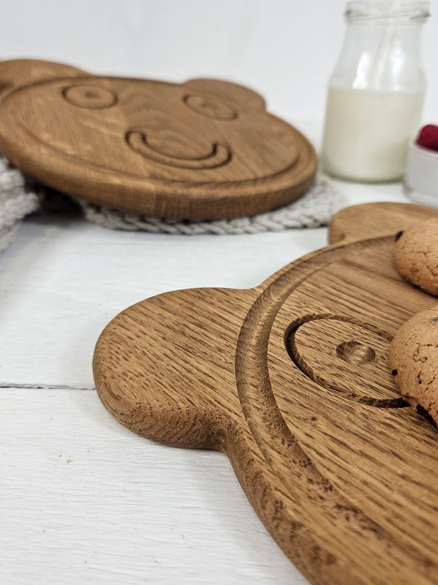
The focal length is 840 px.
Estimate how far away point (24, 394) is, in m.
0.446
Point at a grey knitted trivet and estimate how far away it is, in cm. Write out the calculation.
Location: (267, 221)
Endpoints: (86, 217), (344, 205)
Size in the image = sqrt((344 - 86)**2 + (217 - 205)**2) = 258 px
Real size ~ 18.3 cm
Depth = focal length * real size / size in the image = 840 * 18.3 / 258 = 59.6 cm
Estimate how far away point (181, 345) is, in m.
0.446
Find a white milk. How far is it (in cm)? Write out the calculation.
Location: (369, 133)
Endpoints: (325, 170), (423, 92)
Size in the image = sqrt((423 - 325)**2 + (170 - 92)**2) = 125 px
Real size ~ 10.2 cm
Depth = focal length * real size / size in the image = 840 * 10.2 / 125 = 68.5 cm
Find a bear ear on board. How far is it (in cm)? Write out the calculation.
Location: (227, 92)
Endpoints: (186, 81), (265, 102)
Size in the image = sqrt((265 - 186)**2 + (102 - 81)**2) = 82 px
Real size ~ 7.2 cm
Depth = focal length * real size / size in the image = 840 * 7.2 / 82 = 73.8 cm
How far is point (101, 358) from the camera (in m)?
0.437
